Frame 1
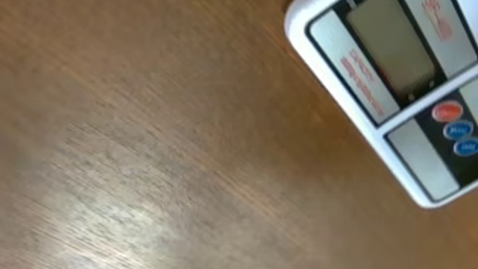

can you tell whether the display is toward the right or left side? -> Right
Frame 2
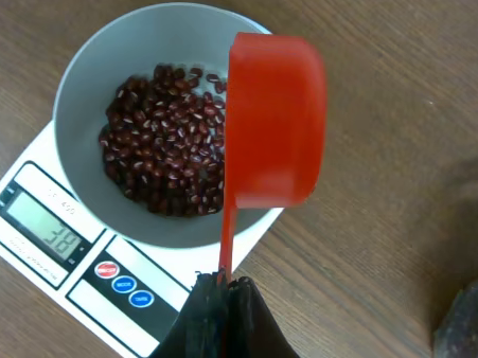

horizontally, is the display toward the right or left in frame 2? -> Left
